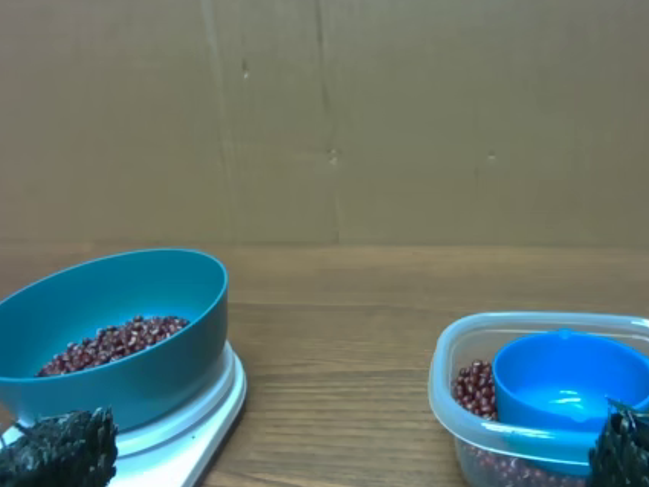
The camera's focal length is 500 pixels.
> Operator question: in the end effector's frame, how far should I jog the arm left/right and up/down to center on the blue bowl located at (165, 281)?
Aligning the claw with the blue bowl located at (165, 281) in the gripper's own frame takes 16.4 cm to the left and 12.0 cm down.
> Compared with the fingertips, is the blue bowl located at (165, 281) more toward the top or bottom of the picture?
The blue bowl located at (165, 281) is nearer the top of the picture than the fingertips.
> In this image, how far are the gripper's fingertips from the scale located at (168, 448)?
It's 27.0 cm.
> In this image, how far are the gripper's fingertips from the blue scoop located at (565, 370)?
It's 26.2 cm.
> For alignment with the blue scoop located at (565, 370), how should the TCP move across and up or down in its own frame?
Move the gripper 13.1 cm to the right and 12.7 cm down.
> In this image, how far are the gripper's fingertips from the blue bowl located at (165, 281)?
It's 35.8 cm.
